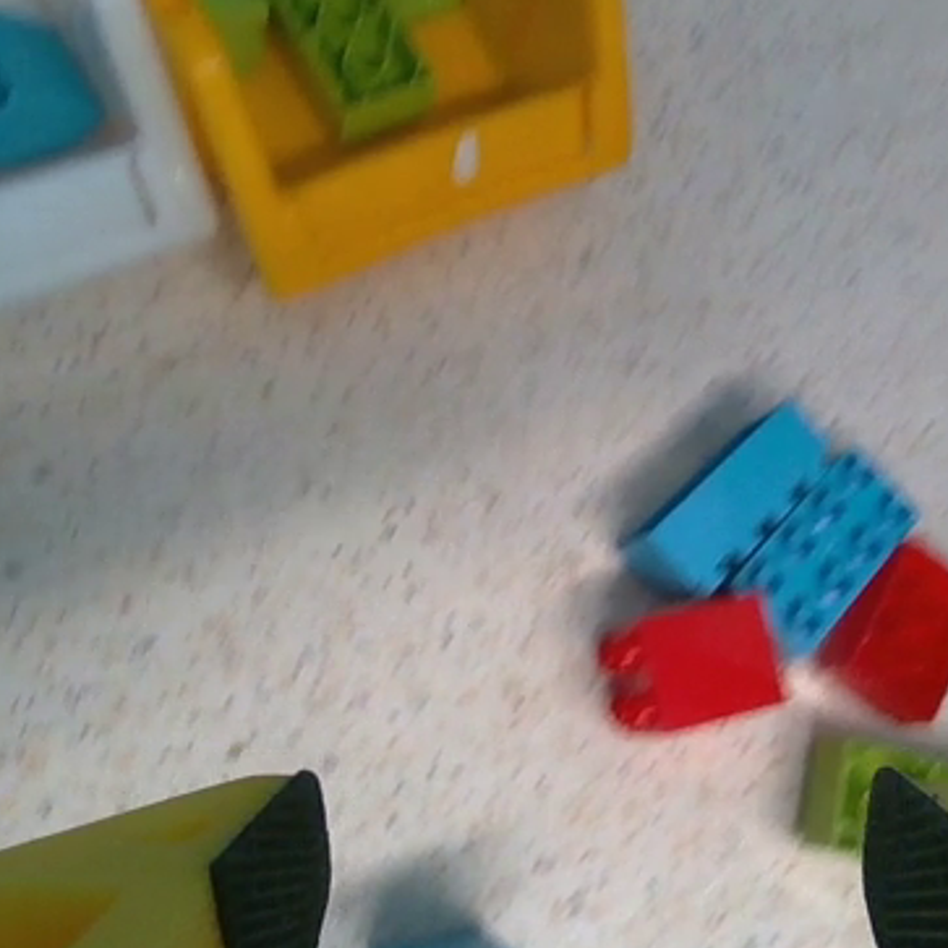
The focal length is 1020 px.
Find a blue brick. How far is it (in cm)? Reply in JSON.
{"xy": [698, 539], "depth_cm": 28.3}
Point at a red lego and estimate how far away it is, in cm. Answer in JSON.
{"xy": [698, 662], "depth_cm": 27.3}
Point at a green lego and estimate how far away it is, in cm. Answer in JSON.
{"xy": [338, 22], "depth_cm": 30.9}
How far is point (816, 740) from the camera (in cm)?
30.9
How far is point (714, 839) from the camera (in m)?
0.29
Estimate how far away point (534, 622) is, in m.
0.30
